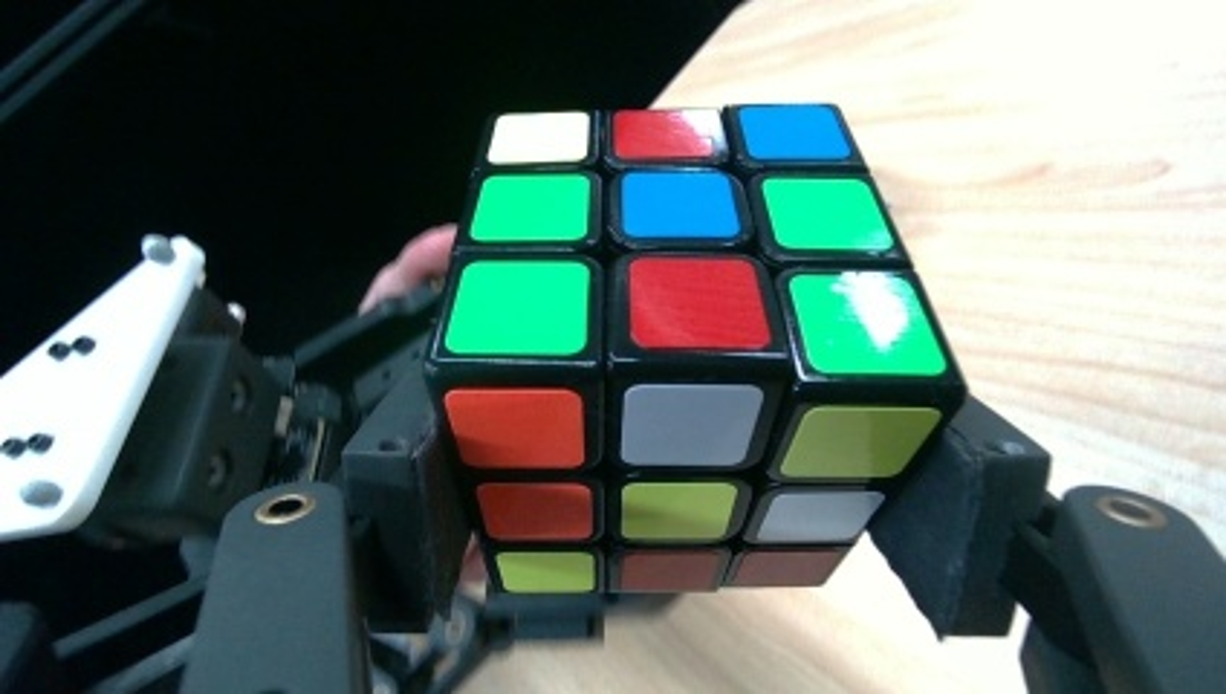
Input: What's the actual width across the puzzle cube at (695, 380)? Tell me briefly.
Output: Best guess: 58 mm.
Input: I want to know how far the puzzle cube at (695, 380) is from the camera. Tell me briefly.
Output: Looks like 70 mm.
